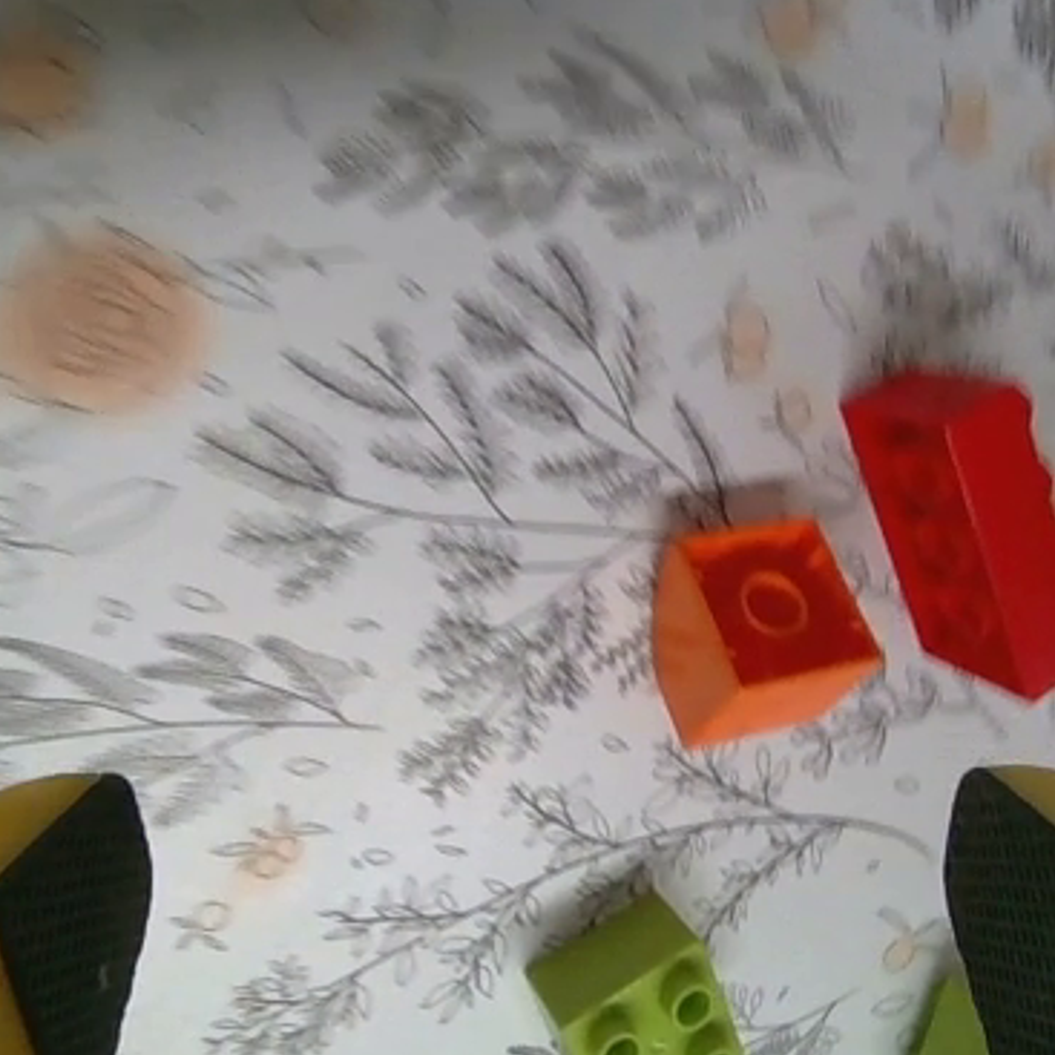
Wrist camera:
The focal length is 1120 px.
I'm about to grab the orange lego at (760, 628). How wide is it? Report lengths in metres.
approx. 0.039 metres

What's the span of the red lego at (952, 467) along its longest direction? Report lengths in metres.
approx. 0.067 metres

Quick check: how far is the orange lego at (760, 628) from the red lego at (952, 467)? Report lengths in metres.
approx. 0.048 metres

